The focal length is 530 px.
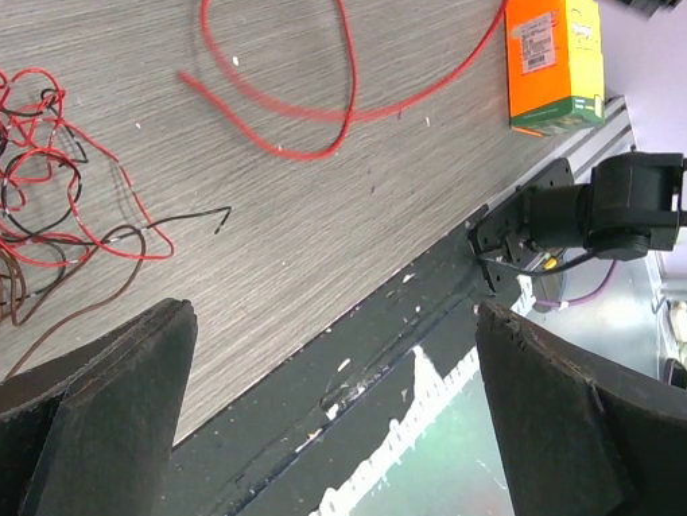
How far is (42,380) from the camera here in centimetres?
8.8

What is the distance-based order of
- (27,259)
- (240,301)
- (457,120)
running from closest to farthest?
(27,259) → (240,301) → (457,120)

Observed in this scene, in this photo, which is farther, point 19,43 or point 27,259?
point 19,43

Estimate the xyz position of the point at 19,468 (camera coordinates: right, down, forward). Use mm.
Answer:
(-42, 27, 69)

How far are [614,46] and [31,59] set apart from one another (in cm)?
70.0

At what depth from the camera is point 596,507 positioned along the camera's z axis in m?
0.08

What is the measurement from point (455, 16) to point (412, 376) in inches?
12.93

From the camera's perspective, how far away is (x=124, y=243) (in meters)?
0.29

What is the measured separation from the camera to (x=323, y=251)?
379 mm

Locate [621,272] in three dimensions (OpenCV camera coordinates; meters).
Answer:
(0.370, 0.020, 0.697)

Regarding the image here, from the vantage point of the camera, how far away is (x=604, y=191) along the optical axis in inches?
17.75

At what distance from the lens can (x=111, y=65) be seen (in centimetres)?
28.6

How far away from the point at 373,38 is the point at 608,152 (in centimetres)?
42.9

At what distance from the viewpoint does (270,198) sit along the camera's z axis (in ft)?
1.15

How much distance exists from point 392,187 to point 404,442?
0.672 feet

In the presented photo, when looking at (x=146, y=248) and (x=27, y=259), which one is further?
(x=146, y=248)

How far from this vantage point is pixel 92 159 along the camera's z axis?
0.28m

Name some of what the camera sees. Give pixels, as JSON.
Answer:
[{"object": "loose red cable", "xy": [247, 128]}]
